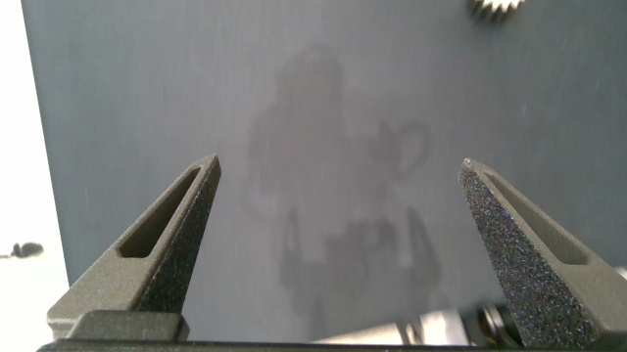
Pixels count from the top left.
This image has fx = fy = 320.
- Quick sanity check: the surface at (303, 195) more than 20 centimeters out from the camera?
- yes
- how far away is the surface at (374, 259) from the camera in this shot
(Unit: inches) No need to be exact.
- 11 inches, roughly.
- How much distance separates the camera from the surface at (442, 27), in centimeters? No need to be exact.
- Looks like 28 centimeters.
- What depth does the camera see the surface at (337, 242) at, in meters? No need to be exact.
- The surface at (337, 242) sits about 0.28 meters away.
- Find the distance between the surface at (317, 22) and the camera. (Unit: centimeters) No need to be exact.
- It's about 30 centimeters away.
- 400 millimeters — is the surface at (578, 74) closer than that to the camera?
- yes
